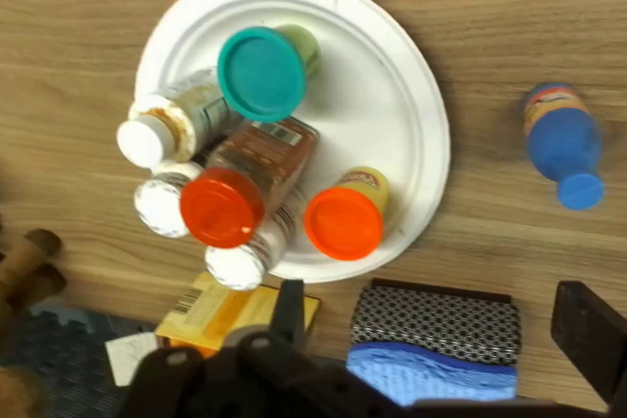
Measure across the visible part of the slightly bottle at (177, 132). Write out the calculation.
Real span ~ 4.0 cm
Edge pixels: (159, 90), (189, 158)
Span in pixels = sqrt((189 - 159)**2 + (158 - 90)**2) = 74 px
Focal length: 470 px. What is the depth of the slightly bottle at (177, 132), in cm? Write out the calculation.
Depth = focal length * real span / span in pixels = 470 * 4.0 / 74 = 25.4 cm
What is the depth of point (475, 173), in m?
0.311
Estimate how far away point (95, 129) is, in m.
0.372
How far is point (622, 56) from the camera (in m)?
0.255
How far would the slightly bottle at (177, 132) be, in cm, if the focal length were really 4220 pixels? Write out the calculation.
Depth = focal length * real span / span in pixels = 4220 * 4.0 / 74 = 228.1 cm
